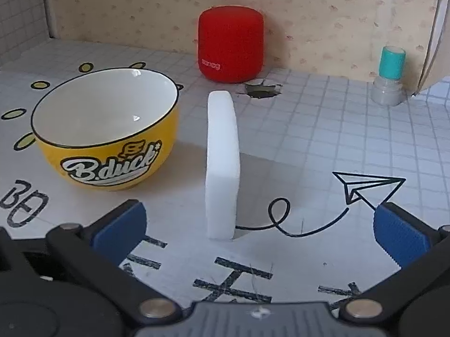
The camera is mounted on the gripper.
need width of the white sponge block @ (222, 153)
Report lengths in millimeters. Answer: 20 millimeters
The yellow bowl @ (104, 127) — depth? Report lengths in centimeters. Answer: 28.2 centimeters
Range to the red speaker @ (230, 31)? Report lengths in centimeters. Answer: 38.5 centimeters
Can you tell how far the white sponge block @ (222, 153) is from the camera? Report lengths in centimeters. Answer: 21.2 centimeters
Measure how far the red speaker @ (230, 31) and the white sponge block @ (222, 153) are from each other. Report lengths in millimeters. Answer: 211 millimeters
